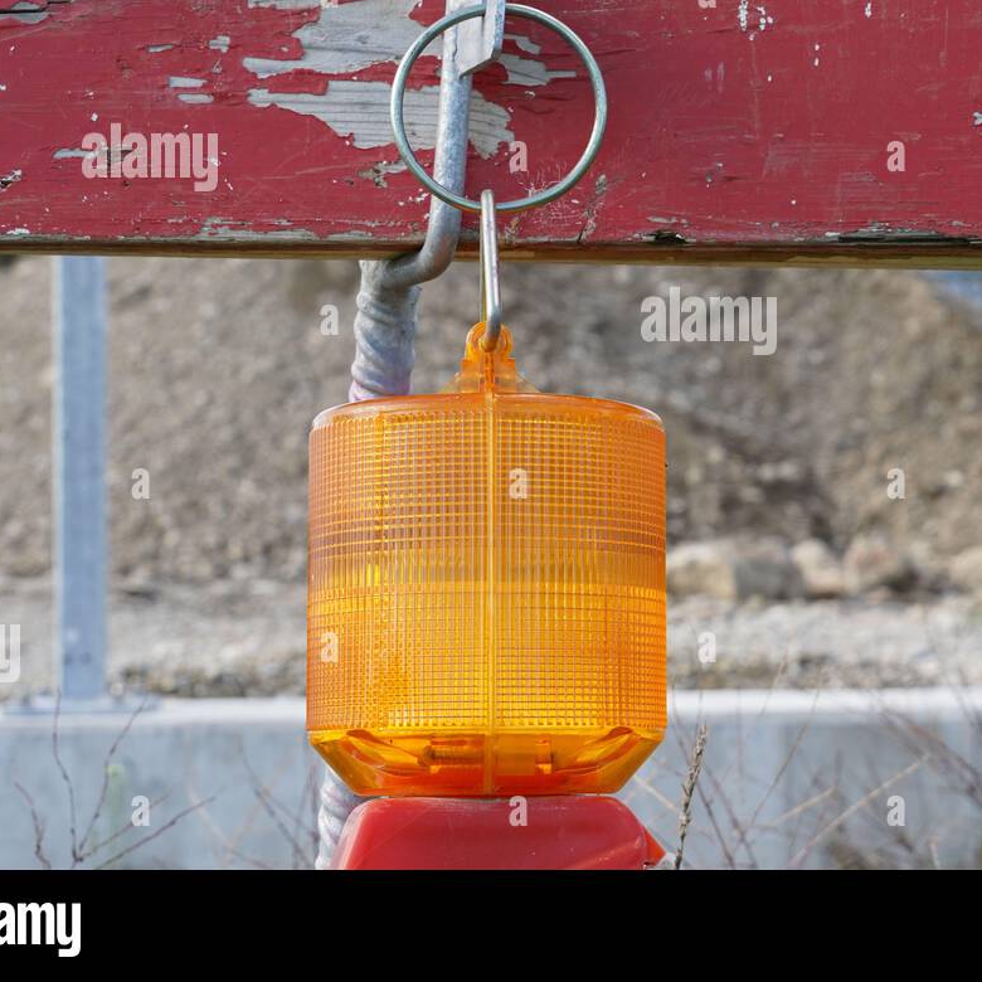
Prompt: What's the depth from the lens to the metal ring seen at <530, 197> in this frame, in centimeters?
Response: 129.2

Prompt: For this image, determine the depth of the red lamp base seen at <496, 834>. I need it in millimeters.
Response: 1220

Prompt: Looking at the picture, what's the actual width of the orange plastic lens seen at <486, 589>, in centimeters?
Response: 15.5

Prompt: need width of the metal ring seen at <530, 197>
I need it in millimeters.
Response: 97

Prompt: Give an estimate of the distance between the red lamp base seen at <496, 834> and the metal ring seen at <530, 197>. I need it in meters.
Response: 0.296

